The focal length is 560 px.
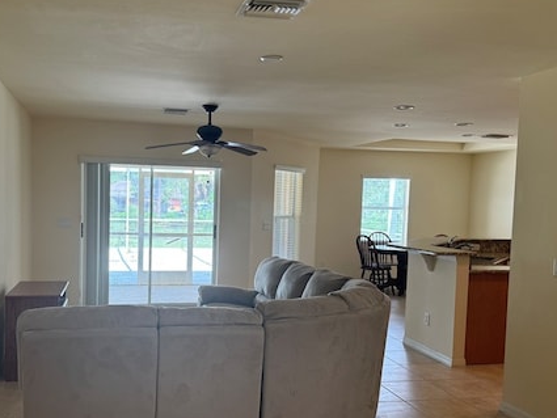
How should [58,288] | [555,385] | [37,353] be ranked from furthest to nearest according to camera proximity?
[58,288] → [555,385] → [37,353]

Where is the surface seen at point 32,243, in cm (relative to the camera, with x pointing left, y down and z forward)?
(293, 40, 640)

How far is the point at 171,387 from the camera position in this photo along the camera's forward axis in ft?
9.30

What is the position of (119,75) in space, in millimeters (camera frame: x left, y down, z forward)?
(1176, -990, 4100)

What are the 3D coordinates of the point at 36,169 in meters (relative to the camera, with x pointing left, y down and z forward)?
(2.89, -0.47, 6.46)

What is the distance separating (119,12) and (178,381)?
6.18 ft

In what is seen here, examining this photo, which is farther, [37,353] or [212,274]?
[212,274]

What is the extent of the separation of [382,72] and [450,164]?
672cm

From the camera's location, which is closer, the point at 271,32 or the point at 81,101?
the point at 271,32

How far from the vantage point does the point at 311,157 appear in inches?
340

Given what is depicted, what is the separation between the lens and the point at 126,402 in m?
2.77

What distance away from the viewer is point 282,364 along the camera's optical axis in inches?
119

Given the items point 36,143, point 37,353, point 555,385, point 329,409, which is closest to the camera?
point 37,353

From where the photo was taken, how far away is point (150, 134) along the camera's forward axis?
22.7 feet

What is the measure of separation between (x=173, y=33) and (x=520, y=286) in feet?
9.62

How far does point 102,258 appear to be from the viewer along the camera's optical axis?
6.94 meters

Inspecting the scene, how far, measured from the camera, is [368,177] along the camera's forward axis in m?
9.92

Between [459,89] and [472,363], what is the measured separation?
8.47 feet

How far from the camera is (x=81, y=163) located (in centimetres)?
663

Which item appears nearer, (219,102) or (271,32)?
(271,32)

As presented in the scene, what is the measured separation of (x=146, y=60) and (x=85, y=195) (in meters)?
3.52

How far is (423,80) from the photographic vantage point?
4.23 meters

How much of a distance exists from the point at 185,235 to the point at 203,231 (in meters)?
0.25
